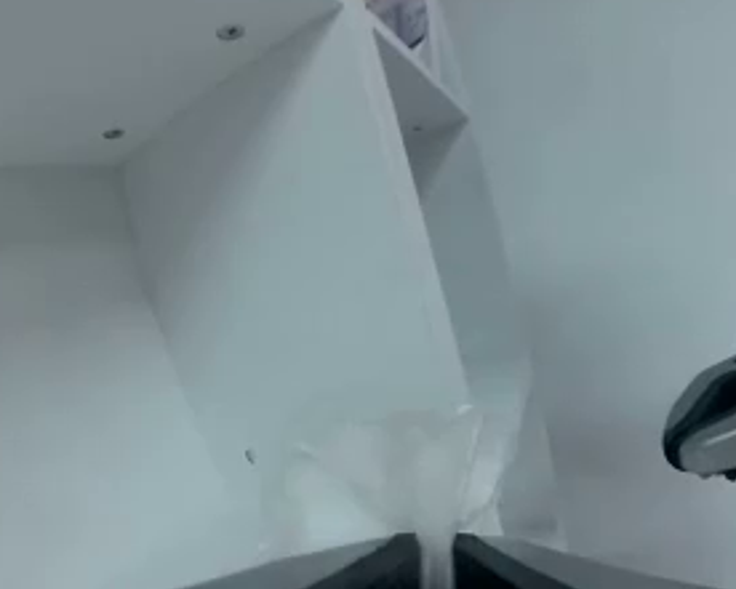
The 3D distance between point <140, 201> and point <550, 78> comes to 76.6 cm.
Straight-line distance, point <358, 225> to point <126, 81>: 16.5 cm.
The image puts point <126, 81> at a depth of 21.7 cm.
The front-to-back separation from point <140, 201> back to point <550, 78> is 40.6 cm.
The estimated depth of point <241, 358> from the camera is 29.2 cm.
